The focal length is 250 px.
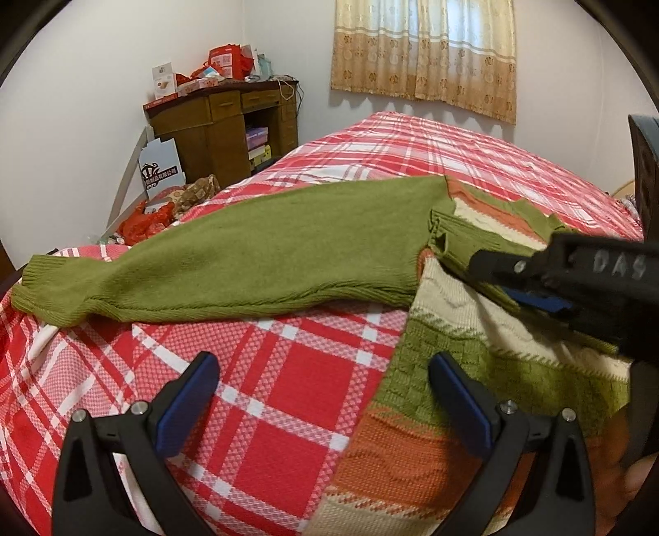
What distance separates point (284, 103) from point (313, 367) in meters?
2.138

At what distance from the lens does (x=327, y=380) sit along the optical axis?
101 mm

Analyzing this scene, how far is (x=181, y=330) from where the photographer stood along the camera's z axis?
0.117 meters

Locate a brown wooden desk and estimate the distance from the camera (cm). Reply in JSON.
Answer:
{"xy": [222, 128], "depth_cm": 118.3}

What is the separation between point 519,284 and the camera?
3.68 inches

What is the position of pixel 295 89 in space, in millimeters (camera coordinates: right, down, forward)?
(-229, -1630, 1705)

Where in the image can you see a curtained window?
(424, 49)

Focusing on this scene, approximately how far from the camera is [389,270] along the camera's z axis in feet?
0.454

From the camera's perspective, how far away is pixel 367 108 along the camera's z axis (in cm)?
172.9

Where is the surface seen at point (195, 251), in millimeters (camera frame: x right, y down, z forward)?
(-87, -19, 157)

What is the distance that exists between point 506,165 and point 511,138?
1.697 m

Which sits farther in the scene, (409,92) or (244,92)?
(409,92)

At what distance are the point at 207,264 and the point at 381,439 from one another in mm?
140

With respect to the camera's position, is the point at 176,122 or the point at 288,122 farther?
the point at 288,122

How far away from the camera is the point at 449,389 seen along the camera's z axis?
0.271 ft

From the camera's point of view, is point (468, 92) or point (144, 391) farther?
point (468, 92)

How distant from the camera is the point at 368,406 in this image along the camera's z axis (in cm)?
8.8

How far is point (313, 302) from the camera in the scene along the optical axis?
0.128 m

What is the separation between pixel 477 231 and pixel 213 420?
219 mm
